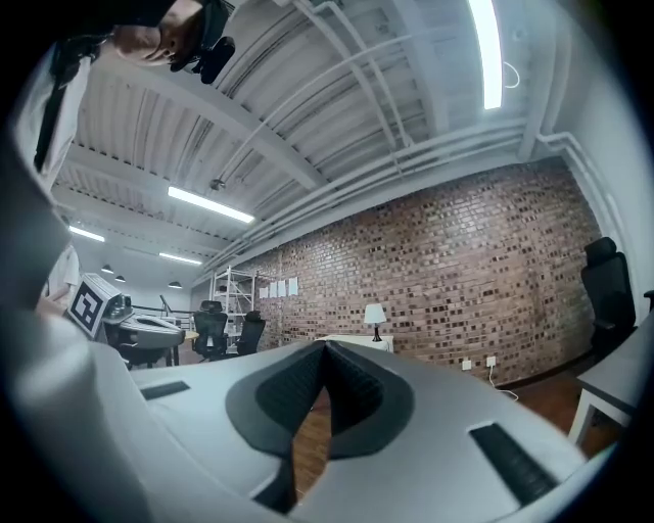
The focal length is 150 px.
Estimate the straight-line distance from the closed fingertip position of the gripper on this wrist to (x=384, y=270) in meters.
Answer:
1.721

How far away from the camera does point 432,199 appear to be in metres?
1.497

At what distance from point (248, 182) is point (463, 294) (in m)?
2.979

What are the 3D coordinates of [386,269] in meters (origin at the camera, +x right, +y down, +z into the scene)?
(0.692, 0.098, 1.678)

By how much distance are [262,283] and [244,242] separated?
0.960 metres

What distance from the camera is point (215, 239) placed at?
3.474 m

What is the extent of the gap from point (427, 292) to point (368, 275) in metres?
0.680

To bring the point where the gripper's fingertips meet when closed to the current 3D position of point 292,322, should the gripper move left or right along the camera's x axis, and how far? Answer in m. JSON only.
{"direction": "left", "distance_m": 0.509}

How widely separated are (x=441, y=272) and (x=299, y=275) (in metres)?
1.915

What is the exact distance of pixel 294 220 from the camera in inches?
94.08

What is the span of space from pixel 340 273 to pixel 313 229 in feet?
2.919

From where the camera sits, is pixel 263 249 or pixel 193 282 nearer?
pixel 263 249

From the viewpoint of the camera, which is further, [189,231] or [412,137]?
[189,231]

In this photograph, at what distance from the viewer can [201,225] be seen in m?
2.927

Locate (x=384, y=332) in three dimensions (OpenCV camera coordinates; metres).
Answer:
(0.643, 0.784, 1.534)

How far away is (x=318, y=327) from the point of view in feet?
6.648

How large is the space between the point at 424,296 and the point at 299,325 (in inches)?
67.90

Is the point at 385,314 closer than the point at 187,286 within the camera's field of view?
Yes

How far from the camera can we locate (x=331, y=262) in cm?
212.6

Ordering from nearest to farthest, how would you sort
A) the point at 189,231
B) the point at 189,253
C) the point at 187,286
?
the point at 189,231 → the point at 189,253 → the point at 187,286

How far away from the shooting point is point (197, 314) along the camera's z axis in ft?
5.858

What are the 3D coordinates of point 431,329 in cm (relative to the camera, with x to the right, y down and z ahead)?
(104.4, 67.9, 127.4)

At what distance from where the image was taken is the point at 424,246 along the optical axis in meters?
1.479

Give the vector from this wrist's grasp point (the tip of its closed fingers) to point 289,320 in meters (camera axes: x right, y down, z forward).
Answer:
(-0.568, 0.906, 2.250)

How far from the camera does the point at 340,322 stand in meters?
1.855

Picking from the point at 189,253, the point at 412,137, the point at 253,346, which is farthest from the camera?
the point at 189,253

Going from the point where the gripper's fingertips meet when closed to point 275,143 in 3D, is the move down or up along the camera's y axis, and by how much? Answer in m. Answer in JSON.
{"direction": "up", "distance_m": 1.259}
